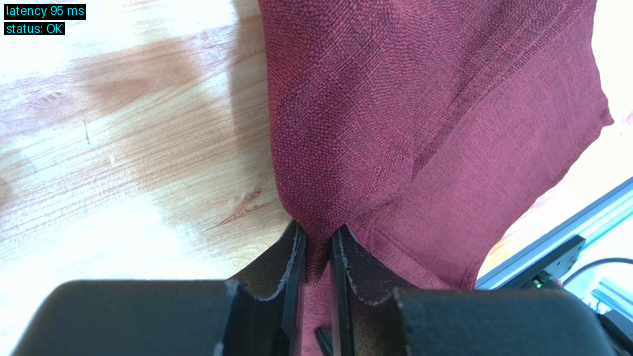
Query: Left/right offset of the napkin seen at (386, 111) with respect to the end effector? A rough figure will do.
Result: 28 mm right
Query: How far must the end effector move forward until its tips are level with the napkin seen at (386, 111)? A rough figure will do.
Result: 29 mm
